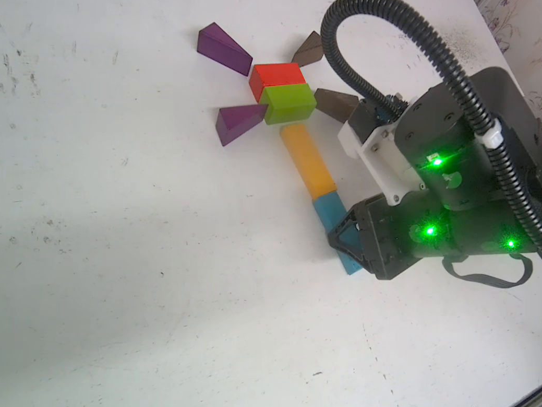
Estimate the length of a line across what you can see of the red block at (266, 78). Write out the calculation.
Real size ≈ 6.4 cm
Edges: (249, 86), (298, 66)
Size in the image = √((298 - 249)² + (86 - 66)²) = 53 px
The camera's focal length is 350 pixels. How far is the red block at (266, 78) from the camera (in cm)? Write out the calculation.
Distance = focal length × real size / size in the image = 350 × 6.4 / 53 = 42.3 cm
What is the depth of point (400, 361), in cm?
38.7
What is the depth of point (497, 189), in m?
0.208
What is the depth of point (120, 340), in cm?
28.8
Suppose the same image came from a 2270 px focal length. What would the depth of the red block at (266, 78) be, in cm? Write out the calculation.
Distance = focal length × real size / size in the image = 2270 × 6.4 / 53 = 274.1 cm
